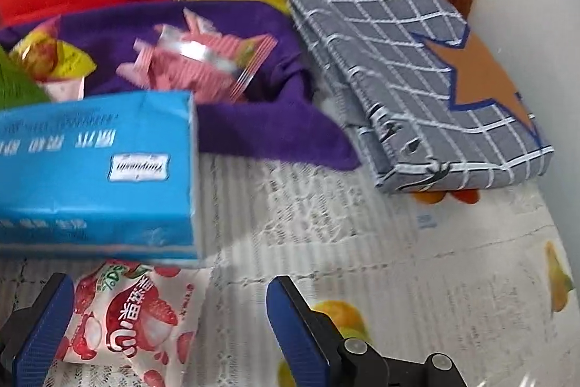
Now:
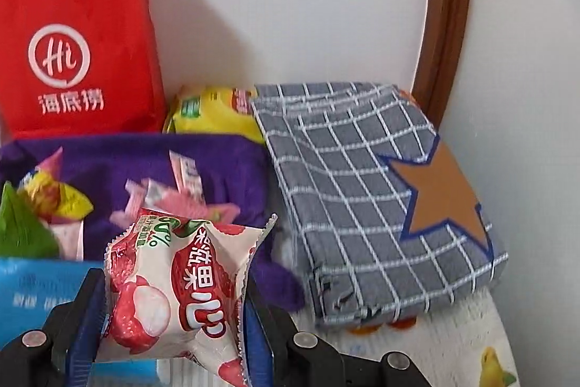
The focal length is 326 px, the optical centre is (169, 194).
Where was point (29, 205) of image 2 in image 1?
[21, 65]
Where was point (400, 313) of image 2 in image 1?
[468, 179]
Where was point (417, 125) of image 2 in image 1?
[446, 11]
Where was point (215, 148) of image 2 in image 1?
[234, 12]
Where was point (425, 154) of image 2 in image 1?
[458, 39]
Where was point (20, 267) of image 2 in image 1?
[2, 118]
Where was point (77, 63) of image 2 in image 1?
out of view
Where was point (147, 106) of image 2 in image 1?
out of view
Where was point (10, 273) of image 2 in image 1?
out of view
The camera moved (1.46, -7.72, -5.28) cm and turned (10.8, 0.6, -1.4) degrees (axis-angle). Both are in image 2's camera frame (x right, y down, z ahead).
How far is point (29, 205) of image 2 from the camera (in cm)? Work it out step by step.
Match in image 1: (21, 65)
Lens distortion: too large to triangulate
Depth by eye ≈ 31.1 cm
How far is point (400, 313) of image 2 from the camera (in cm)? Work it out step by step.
Match in image 1: (468, 179)
Lens distortion: too large to triangulate
Depth by eye ≈ 21.1 cm
